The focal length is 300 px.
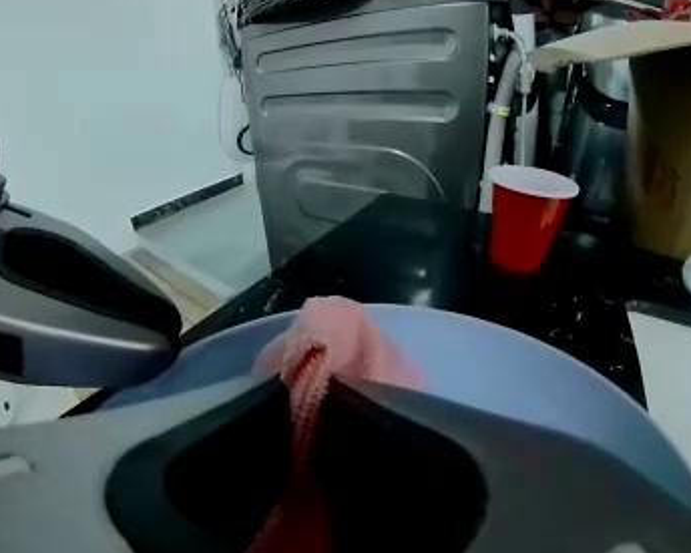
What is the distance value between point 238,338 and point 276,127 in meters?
0.574

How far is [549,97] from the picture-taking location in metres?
1.298

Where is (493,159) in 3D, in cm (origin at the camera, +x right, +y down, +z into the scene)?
(23.2, -17.2, 42.9)

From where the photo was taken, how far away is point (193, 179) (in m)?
1.811

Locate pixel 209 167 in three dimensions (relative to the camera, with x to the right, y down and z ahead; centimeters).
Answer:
(-94.0, -74.1, 188.3)

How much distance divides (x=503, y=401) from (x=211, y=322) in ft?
0.611

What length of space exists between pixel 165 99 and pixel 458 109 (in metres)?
1.812

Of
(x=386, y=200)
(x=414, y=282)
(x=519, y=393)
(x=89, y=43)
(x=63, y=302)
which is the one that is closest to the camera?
(x=63, y=302)

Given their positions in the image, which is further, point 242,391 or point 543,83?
point 543,83

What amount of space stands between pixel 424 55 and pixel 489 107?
12.5 centimetres

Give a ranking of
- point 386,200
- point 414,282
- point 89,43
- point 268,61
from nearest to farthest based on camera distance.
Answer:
point 414,282 < point 386,200 < point 268,61 < point 89,43

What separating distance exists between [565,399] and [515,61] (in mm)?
468

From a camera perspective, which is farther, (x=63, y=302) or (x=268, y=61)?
(x=268, y=61)

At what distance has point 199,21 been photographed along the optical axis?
1.385 meters

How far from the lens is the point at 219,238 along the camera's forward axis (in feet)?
5.198

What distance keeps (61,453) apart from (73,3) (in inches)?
78.79

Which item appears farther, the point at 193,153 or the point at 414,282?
the point at 193,153

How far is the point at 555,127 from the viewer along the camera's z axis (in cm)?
134.9

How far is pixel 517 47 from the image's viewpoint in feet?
1.170

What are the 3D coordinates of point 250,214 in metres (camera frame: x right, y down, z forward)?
(-0.596, -0.383, 1.805)

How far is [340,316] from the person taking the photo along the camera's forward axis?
121 millimetres

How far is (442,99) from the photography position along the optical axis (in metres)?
0.410

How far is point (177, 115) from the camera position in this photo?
154.4 centimetres
